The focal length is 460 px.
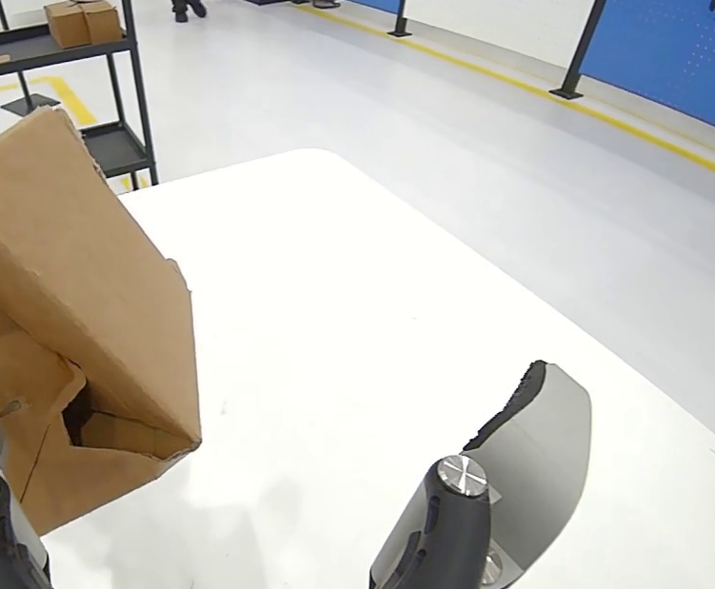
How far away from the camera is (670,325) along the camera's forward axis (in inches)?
61.46

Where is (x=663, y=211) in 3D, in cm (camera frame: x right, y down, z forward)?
(112.7, -30.2, 205.0)

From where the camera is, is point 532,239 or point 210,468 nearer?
point 210,468

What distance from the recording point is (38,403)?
10.5 cm

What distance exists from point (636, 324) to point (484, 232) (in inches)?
21.79

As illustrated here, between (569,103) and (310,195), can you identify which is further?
(569,103)

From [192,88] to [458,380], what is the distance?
107.22 inches

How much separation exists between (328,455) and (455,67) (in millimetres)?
3210

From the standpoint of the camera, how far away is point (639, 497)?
1.253 feet

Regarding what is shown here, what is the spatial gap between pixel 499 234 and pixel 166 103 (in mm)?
1862

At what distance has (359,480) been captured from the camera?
13.74 inches

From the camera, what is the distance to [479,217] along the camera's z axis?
1882mm

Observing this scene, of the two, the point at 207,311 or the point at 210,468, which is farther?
the point at 207,311

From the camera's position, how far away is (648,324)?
1554 millimetres

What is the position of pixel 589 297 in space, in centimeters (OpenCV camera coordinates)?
(68.5, 2.1, 161.0)

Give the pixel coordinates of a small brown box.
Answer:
[95, 23]

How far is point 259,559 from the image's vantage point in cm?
29.1

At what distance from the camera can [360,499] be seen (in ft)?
1.11
